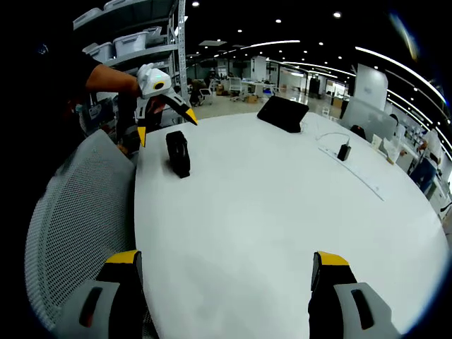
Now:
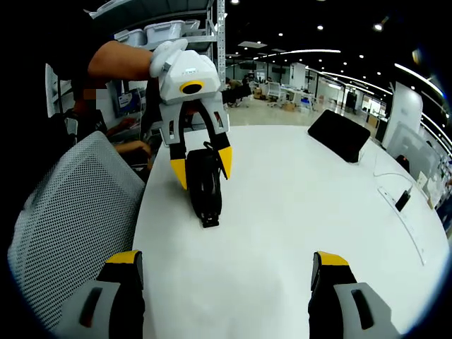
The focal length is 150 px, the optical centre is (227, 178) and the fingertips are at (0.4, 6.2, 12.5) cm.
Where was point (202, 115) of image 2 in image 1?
[169, 104]
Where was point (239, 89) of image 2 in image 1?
[201, 88]
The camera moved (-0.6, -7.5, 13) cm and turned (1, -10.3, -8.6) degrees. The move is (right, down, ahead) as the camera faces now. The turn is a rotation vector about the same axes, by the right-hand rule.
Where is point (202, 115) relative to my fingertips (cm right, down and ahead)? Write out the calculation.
Match in image 1: (169, 104)
Lens distortion: too large to triangulate
Depth ≈ 20.9 cm
Right of the camera ≈ -3.8 cm
Down from the camera ≈ -9.6 cm
From the fingertips = (right, down, depth) - fingertips = (-3.8, -9.6, 20.9) - (0.4, 6.2, 12.5) = (-4.2, -15.8, 8.4) cm
Would the fingertips close on that exact spot? no
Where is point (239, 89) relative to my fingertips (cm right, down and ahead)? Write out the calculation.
Match in image 1: (201, 88)
Lens distortion: too large to triangulate
Depth ≈ 21.6 cm
Right of the camera ≈ 1.9 cm
Down from the camera ≈ -14.9 cm
From the fingertips = (right, down, depth) - fingertips = (1.9, -14.9, 21.6) - (0.4, 6.2, 12.5) = (1.5, -21.1, 9.1) cm
Would the fingertips close on that exact spot? no
